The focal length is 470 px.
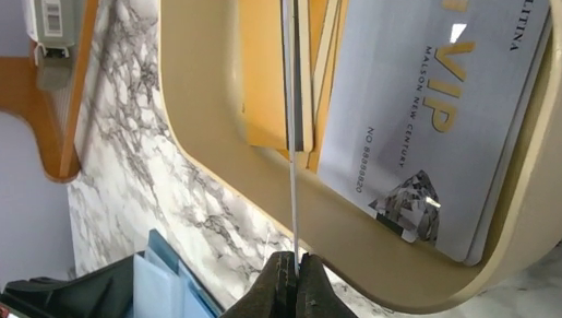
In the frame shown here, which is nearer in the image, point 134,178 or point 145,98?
point 145,98

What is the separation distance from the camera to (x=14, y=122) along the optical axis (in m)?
0.706

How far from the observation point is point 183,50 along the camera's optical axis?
0.765 ft

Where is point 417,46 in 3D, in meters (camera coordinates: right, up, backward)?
(0.042, 0.034, -0.144)

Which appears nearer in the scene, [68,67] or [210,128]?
[210,128]

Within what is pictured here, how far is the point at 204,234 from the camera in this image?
32.6cm

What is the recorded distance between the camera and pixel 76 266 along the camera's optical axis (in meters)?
0.743

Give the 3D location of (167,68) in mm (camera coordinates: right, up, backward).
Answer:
(-53, 42, -231)

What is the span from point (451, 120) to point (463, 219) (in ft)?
0.095

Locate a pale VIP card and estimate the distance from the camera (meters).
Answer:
(431, 77), 0.140 meters

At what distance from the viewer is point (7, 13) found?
0.655 metres

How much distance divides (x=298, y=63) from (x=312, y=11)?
0.066ft

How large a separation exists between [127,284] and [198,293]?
0.097 m

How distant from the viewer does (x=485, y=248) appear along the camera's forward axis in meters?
0.132

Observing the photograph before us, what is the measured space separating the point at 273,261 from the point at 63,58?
445mm

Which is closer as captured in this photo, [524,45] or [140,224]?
[524,45]

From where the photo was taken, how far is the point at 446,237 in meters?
0.140

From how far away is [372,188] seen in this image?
0.164 meters
